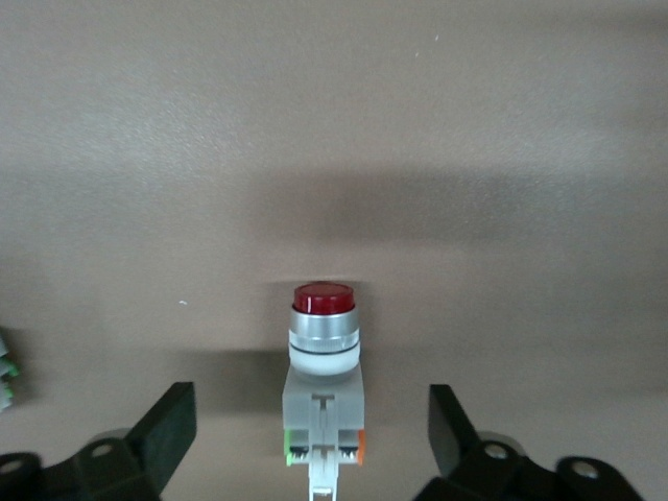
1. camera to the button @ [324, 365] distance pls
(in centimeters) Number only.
15.1
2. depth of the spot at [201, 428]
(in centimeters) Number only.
18.6
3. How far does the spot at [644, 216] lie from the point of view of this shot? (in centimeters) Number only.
17.8
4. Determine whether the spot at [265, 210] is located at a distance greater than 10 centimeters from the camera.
Yep.
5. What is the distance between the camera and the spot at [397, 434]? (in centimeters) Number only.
19.3
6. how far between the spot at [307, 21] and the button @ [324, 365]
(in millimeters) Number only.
131
